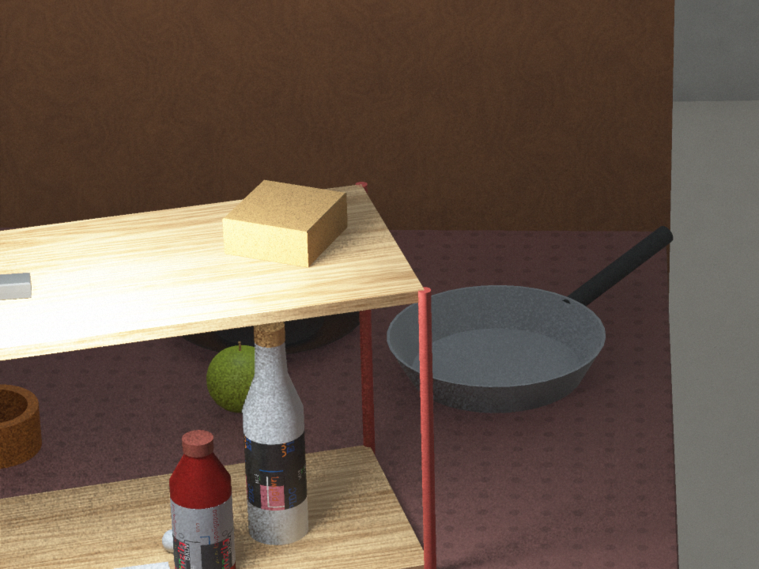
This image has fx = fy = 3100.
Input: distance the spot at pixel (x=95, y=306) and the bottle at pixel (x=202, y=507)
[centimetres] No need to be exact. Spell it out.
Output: twenty-three centimetres
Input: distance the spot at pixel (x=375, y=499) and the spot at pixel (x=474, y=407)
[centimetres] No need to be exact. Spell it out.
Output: twenty-two centimetres
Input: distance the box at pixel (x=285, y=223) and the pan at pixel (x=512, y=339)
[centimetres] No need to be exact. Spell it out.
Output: fifty-eight centimetres
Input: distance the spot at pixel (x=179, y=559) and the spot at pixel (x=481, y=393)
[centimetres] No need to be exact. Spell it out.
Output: forty-five centimetres
